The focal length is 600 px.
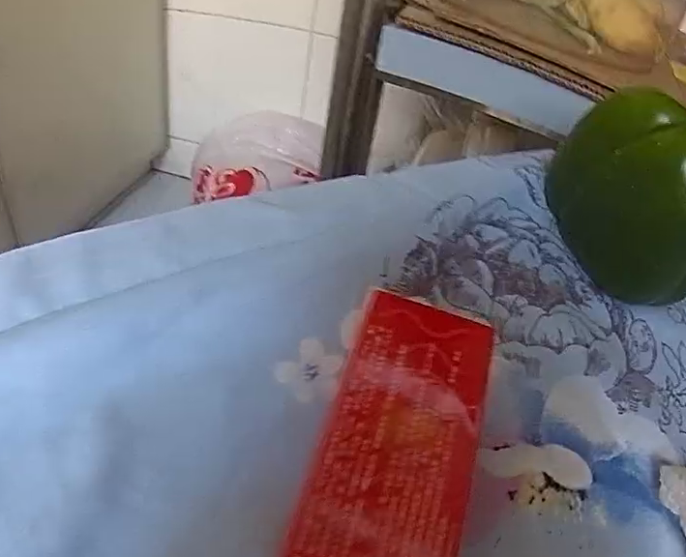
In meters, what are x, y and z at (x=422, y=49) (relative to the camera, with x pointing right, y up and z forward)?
(0.050, 0.154, 0.374)

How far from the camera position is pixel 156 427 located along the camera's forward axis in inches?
6.31

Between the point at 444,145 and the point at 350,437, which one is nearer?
the point at 350,437

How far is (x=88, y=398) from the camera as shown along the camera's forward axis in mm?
162

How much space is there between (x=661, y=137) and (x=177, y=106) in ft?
3.017

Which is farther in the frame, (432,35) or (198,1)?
(198,1)

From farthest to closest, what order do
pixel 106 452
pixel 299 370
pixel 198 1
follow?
pixel 198 1 > pixel 299 370 > pixel 106 452

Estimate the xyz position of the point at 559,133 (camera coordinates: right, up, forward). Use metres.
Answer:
(0.140, 0.102, 0.371)

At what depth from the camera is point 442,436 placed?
14.8 cm

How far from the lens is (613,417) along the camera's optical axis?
7.52 inches

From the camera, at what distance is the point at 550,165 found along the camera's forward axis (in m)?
0.259

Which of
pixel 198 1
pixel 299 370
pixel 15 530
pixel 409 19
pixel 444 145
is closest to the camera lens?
pixel 15 530

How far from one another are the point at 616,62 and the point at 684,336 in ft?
0.764

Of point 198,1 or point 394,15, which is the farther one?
point 198,1

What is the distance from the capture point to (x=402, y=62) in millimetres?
387

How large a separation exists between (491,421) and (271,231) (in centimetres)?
10.1

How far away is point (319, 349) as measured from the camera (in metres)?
0.189

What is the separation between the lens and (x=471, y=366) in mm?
167

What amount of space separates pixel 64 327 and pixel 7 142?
24.66 inches

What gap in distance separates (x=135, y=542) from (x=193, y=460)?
1.13 inches

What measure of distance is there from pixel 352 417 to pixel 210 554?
51 mm

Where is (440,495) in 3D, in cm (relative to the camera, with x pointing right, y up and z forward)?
(2.4, -5.2, 13.5)

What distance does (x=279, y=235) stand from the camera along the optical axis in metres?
0.214
